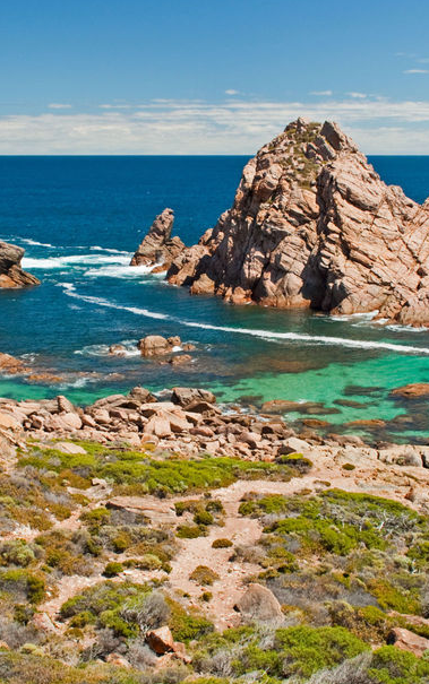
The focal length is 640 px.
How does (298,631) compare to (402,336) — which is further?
(402,336)

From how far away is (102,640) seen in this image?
1943 cm

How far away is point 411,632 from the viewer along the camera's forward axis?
2105 centimetres

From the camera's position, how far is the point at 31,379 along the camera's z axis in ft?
207

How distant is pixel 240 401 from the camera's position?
58685mm

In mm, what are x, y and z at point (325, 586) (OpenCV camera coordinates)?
(4172, 9204, 24085)

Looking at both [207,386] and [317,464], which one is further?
[207,386]

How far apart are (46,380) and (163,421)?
60.9 ft

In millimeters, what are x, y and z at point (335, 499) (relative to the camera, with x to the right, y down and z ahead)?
(6594, 8576, 34899)

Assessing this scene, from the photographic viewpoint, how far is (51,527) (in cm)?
2771

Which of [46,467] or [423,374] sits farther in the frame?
[423,374]

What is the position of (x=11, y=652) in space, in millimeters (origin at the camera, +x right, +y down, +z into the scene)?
(-5537, 8509, 17383)

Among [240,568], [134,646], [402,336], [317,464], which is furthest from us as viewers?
[402,336]

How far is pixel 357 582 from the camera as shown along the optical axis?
80.7 feet

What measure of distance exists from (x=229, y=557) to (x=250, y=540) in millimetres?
2383

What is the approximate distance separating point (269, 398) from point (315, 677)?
42283 millimetres

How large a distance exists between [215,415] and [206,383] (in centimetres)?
1000

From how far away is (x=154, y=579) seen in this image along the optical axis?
23.9 meters

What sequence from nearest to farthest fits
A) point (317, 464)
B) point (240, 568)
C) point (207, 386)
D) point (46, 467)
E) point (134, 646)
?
point (134, 646), point (240, 568), point (46, 467), point (317, 464), point (207, 386)

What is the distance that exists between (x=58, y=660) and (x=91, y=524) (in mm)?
11170

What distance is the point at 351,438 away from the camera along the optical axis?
49172mm

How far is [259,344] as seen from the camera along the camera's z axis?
7669cm

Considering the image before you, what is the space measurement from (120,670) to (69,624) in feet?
11.9
